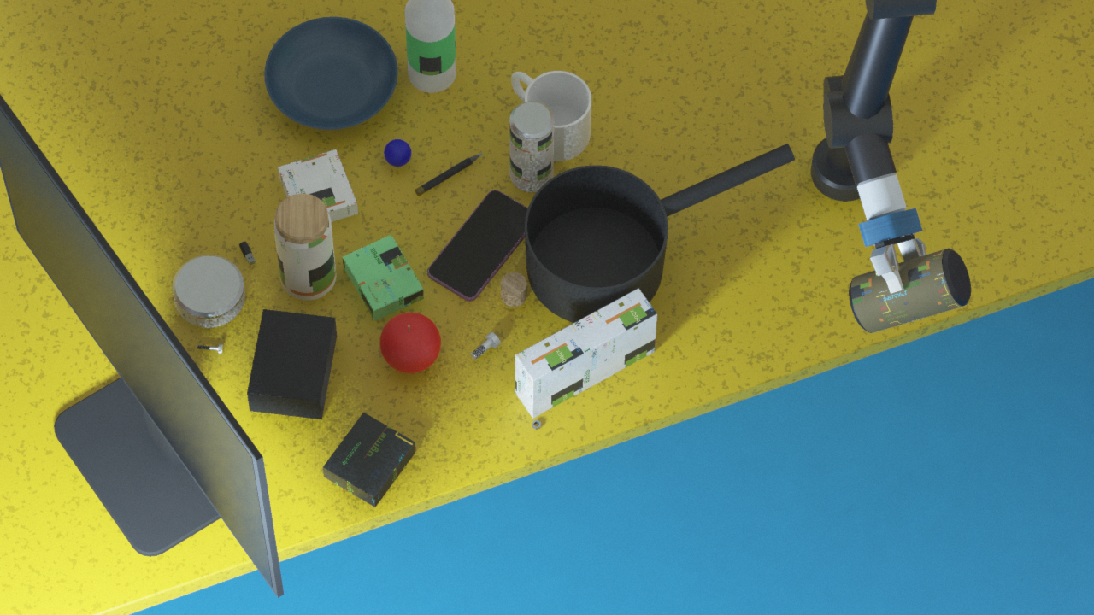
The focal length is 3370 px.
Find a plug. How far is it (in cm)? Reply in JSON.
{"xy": [247, 252], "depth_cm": 405.5}
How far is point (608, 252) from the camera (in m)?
4.067
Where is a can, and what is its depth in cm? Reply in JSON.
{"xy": [919, 295], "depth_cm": 369.3}
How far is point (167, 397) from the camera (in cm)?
365.0
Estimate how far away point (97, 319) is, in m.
3.778
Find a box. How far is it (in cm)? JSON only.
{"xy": [585, 353], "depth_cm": 389.8}
